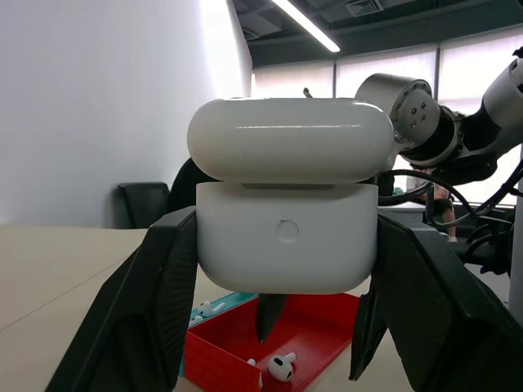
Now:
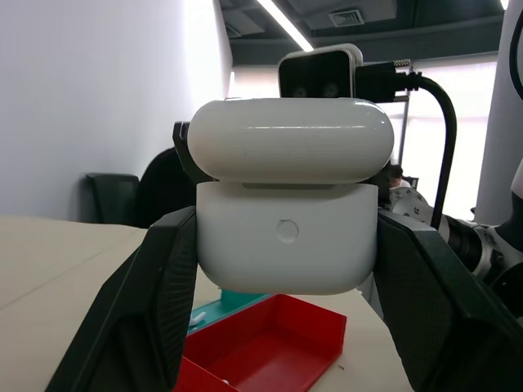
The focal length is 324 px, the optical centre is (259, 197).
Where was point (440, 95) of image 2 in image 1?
moved
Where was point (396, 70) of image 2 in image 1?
moved
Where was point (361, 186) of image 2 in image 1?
on the gripper
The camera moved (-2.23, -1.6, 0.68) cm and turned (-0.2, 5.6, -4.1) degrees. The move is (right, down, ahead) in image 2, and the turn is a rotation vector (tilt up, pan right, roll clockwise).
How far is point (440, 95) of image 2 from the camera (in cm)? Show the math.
In image 1: it moved, so can't triangulate
Depth by eye ≈ 17.9 cm
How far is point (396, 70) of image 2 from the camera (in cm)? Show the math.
In image 1: it moved, so can't triangulate
Depth by eye ≈ 17.5 cm
